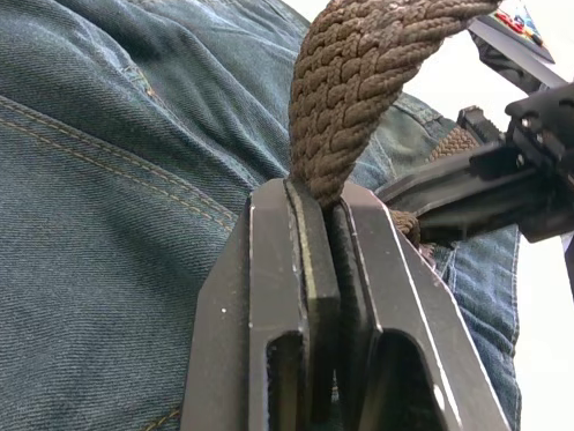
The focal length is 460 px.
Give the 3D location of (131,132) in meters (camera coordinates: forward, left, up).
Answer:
(0.174, 0.061, 0.032)

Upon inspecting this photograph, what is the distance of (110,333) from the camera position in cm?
13.9

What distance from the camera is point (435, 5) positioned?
67 mm

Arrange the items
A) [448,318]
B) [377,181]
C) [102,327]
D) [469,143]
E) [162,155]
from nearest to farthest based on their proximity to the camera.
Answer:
[448,318] → [102,327] → [162,155] → [469,143] → [377,181]

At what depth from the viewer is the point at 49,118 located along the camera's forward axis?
16.3cm

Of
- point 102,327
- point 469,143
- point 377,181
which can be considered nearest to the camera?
point 102,327

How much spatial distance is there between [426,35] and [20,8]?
0.181 metres

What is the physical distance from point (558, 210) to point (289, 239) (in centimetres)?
15.9

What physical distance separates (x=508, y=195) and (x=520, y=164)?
0.55 inches

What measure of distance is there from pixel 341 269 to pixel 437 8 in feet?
0.136

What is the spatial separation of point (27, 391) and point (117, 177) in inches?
3.02

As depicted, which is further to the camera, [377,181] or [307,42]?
[377,181]

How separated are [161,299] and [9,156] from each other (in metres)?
0.073

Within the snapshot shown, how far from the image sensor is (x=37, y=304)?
0.437 ft

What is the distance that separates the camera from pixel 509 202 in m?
0.181

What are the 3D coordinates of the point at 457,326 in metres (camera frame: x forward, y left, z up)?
(0.062, -0.023, -0.015)

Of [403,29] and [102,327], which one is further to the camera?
[102,327]

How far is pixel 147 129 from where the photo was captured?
0.177 meters

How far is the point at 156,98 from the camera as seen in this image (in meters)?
0.210

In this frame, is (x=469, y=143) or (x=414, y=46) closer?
(x=414, y=46)

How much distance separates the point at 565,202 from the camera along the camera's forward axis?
0.591 ft

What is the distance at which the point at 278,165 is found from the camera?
22.3 cm

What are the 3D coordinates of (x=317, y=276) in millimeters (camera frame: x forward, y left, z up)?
(64, -4, -8)
